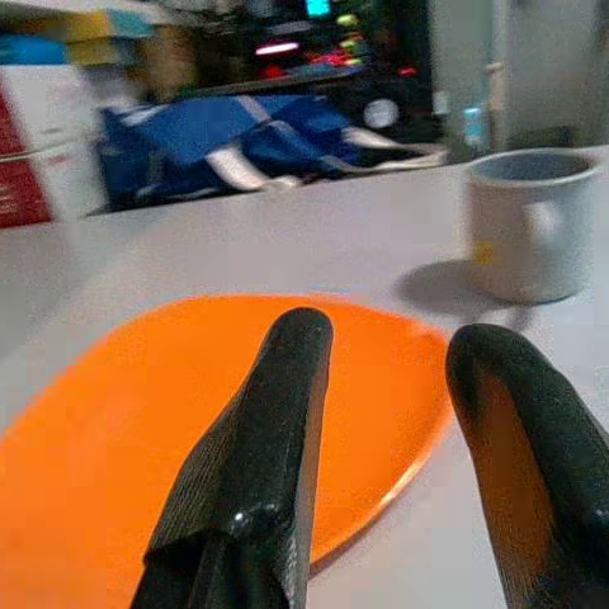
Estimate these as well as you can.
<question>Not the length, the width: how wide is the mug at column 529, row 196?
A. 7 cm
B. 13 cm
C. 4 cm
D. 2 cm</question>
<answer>A</answer>
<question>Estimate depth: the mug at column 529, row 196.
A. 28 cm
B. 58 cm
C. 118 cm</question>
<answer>A</answer>
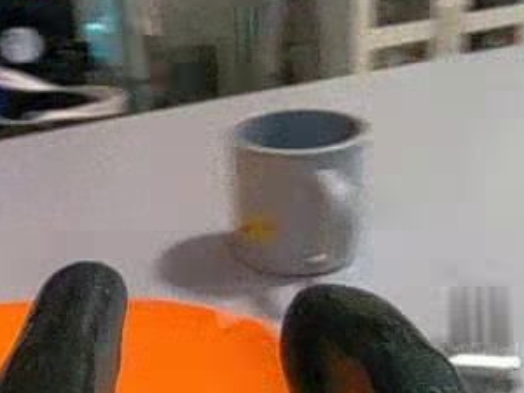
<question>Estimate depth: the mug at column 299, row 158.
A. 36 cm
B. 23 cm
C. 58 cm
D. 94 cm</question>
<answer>A</answer>
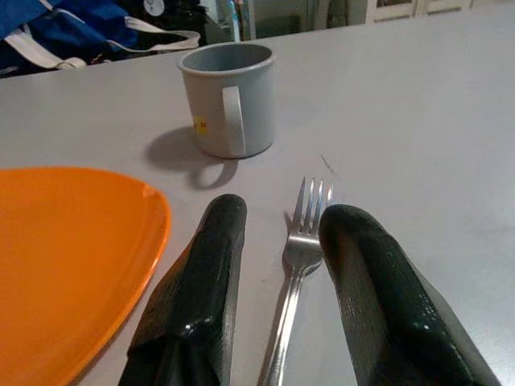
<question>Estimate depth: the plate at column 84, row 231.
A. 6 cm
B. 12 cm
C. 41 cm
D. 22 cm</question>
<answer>D</answer>
